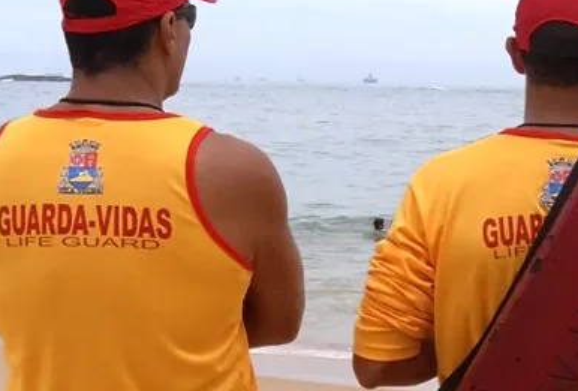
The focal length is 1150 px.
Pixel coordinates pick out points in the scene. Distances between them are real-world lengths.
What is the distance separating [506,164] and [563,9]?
34cm

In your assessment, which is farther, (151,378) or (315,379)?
(315,379)

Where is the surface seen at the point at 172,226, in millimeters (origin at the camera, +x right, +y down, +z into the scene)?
(-209, 57, 2086)

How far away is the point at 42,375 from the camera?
7.26ft

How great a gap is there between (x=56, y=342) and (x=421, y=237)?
2.44 feet

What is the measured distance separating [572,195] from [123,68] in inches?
34.7

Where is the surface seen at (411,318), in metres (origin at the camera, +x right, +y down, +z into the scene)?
(0.25, 0.25, 2.35)

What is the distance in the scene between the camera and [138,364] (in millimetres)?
2150

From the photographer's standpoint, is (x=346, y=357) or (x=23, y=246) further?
(x=346, y=357)

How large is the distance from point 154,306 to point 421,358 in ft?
2.03

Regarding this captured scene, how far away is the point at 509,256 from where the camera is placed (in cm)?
224

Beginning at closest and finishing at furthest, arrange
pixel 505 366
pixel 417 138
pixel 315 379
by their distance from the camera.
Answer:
1. pixel 505 366
2. pixel 315 379
3. pixel 417 138

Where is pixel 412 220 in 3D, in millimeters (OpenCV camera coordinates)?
(251, 52, 2325)

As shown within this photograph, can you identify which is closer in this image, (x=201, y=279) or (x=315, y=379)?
(x=201, y=279)

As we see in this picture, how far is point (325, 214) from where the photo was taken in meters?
25.6

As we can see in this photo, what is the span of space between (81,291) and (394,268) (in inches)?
24.8

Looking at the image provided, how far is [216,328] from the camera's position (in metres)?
2.17

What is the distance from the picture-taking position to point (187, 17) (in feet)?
7.54

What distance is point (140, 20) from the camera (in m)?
2.20

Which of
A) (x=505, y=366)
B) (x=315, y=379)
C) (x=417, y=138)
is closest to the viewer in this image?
(x=505, y=366)

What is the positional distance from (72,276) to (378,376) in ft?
2.25

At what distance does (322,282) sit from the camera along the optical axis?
1624 centimetres

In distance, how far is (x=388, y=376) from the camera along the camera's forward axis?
2.40 metres
